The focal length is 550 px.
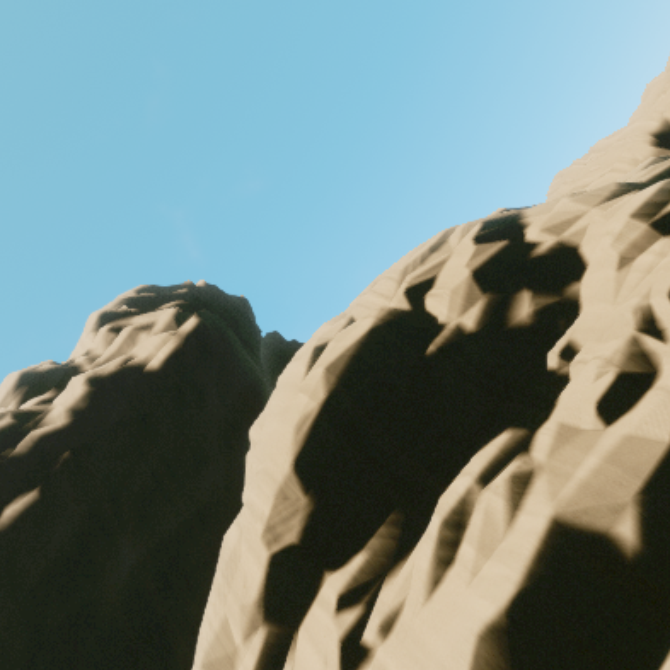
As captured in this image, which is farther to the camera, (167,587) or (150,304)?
(150,304)

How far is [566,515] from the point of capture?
10.0 meters

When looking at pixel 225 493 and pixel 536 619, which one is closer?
pixel 536 619

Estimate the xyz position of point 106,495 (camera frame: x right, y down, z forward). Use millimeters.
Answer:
(-10854, 7427, 25780)

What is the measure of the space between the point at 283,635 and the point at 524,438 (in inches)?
245

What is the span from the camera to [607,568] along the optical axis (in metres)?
9.38

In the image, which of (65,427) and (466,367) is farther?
(65,427)

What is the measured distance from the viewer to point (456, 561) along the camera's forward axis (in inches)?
408

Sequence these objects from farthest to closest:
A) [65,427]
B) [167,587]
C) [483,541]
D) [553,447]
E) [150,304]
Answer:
[150,304]
[65,427]
[167,587]
[553,447]
[483,541]

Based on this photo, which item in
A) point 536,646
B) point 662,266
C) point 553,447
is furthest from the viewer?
point 662,266

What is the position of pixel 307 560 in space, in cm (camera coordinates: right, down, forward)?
(-65, 448, 1183)

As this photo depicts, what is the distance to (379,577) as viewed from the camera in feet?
36.6

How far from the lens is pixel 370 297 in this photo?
17022 mm

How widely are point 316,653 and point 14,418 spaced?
26.0m

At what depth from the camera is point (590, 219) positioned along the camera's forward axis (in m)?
15.0

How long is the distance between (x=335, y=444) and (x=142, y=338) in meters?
24.9

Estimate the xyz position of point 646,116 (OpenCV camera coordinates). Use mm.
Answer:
(17295, -12401, 31484)

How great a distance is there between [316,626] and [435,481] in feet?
11.9

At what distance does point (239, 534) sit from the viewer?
43.0 feet

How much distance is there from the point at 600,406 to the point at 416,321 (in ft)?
18.1

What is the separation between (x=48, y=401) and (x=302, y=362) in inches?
942

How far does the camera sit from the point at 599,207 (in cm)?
1516

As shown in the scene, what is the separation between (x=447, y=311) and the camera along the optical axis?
589 inches
